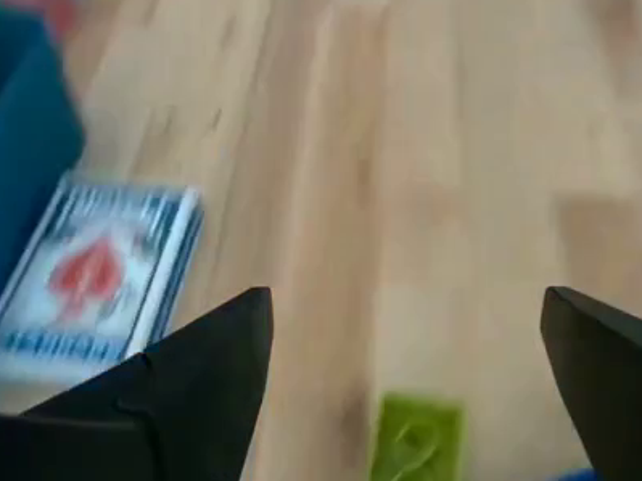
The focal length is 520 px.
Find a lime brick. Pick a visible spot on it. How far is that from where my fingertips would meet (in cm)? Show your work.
Where the fingertips would meet: pixel (417, 313), depth: about 11.0 cm
Lime brick: pixel (412, 446), depth: about 19.7 cm
Forward = object depth - fingertip depth = 19.7 - 11.0 = 8.7 cm
Right of the fingertips: about 0.7 cm
Down from the fingertips: about 6.6 cm
Total distance = sqrt(forward^2 + right^2 + down^2) = sqrt(8.7^2 + 0.7^2 + 6.6^2) = 10.9 cm
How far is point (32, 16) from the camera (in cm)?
24.0
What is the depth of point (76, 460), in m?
0.045
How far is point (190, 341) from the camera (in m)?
0.078
